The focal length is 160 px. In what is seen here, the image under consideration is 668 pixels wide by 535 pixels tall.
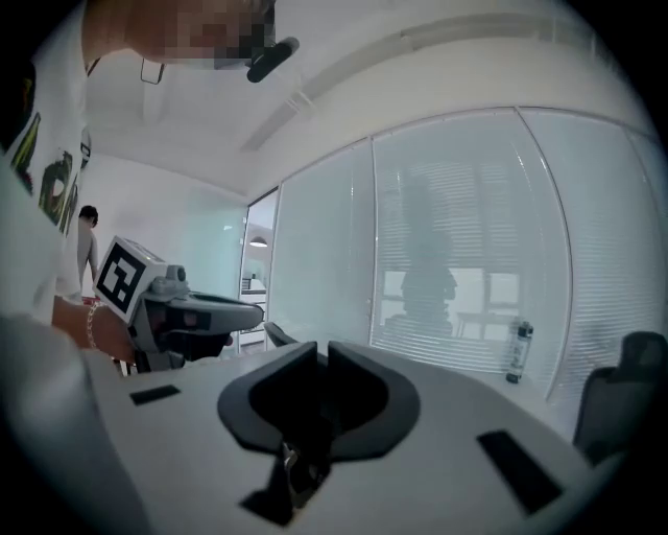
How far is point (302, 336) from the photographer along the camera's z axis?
44.83 inches

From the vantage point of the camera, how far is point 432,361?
591 mm
